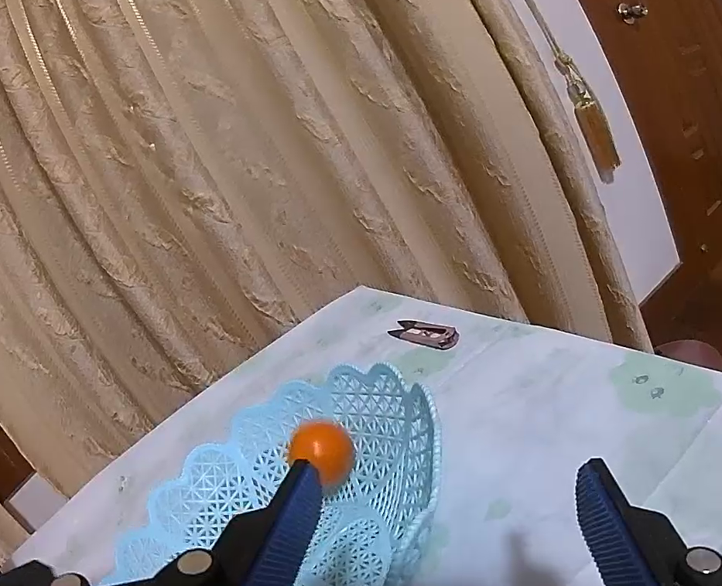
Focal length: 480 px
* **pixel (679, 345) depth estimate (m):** 1.200
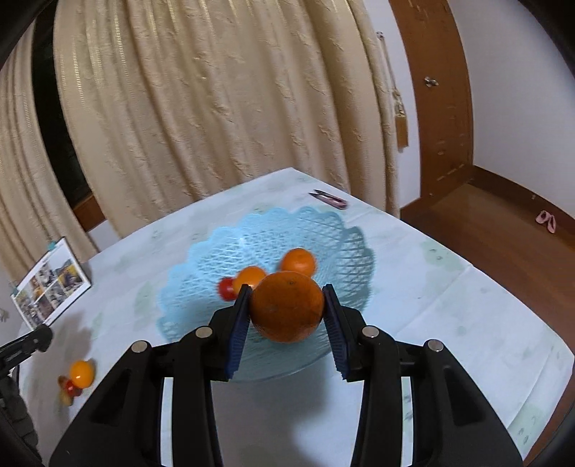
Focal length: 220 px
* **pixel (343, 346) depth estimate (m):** 0.073
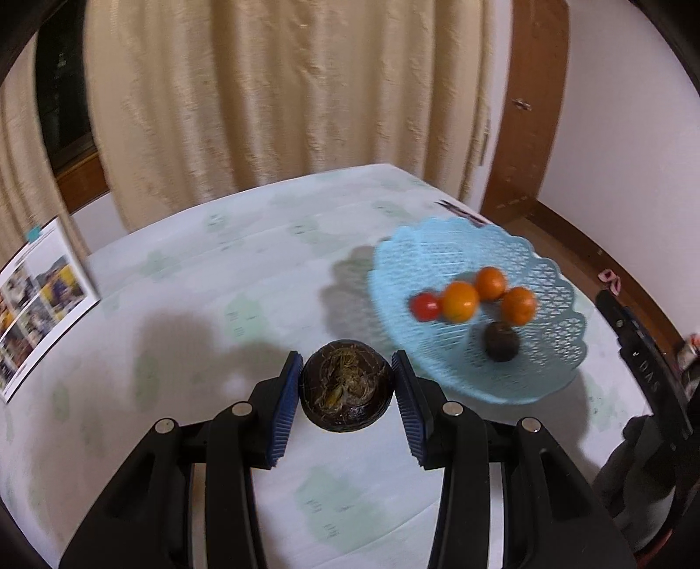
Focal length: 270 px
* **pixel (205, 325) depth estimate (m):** 0.244
